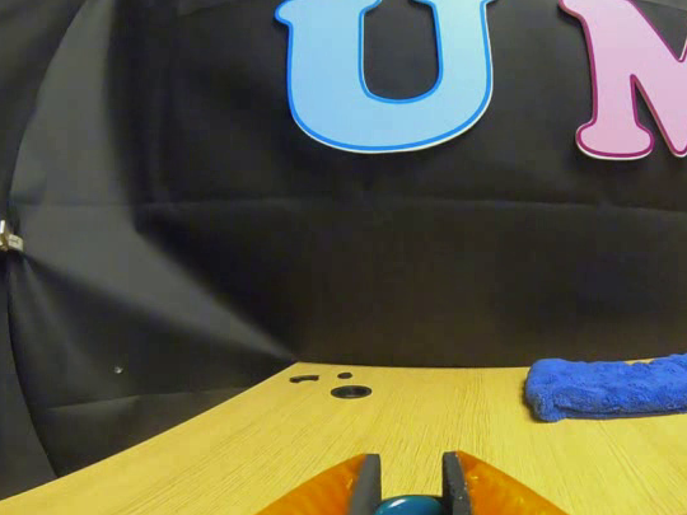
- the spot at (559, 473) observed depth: 25.0 centimeters
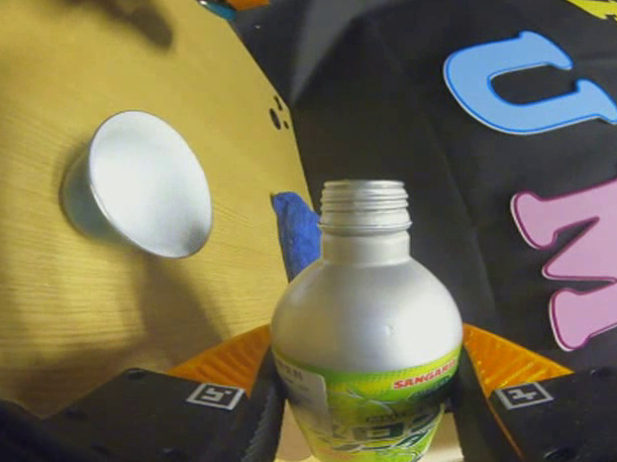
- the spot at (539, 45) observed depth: 40.6 centimeters
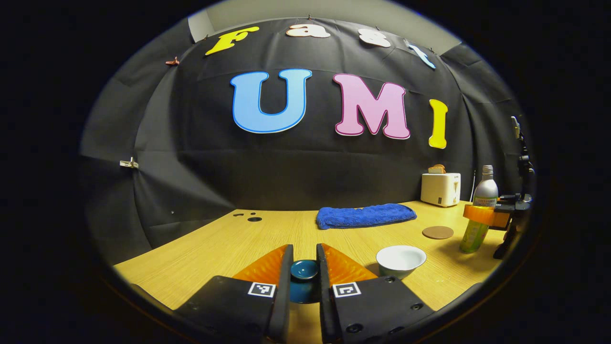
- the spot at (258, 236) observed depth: 37.3 centimeters
